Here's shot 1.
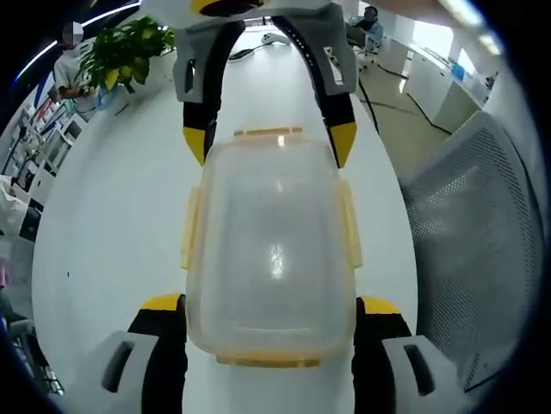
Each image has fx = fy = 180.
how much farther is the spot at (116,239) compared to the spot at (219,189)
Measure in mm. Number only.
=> 30
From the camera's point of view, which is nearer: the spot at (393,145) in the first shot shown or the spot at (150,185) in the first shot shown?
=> spot at (150,185) in the first shot shown
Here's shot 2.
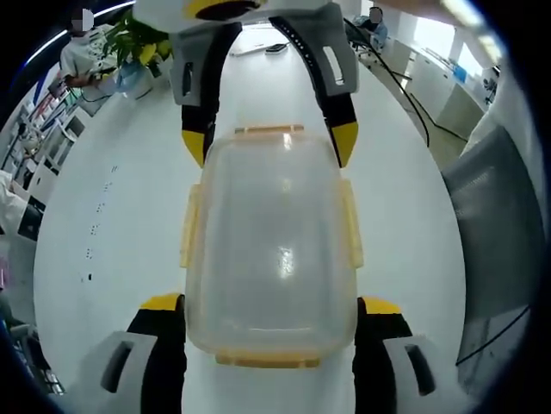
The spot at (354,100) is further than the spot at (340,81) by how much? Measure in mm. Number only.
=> 193
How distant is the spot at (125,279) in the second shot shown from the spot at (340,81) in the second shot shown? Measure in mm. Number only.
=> 301
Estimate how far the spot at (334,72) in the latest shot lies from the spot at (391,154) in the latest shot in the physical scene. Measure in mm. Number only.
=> 197
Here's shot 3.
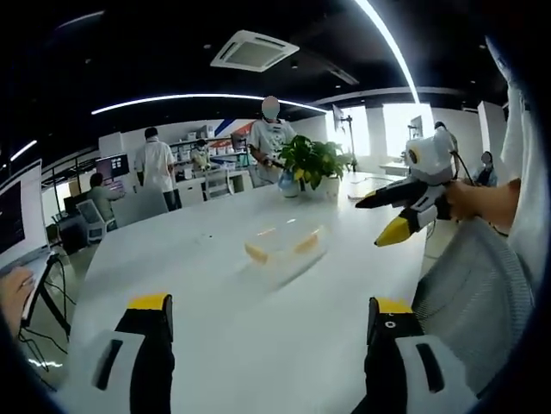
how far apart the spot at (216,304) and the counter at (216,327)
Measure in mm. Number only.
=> 57
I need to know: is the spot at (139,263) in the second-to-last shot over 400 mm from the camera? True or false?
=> False
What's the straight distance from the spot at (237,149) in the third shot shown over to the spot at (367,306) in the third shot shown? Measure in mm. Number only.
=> 4824
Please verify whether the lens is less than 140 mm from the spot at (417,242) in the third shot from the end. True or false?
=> False
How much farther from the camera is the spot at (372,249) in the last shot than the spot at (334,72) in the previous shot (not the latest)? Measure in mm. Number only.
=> 329
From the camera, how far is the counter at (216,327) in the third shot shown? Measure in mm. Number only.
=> 241
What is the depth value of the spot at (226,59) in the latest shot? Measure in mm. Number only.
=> 2106
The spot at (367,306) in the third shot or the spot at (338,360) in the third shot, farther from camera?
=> spot at (367,306) in the third shot
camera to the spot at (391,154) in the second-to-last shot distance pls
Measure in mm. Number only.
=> 220
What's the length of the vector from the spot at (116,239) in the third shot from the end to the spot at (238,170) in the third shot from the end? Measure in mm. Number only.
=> 216
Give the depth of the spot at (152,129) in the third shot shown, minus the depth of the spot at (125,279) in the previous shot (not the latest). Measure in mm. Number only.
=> 1925
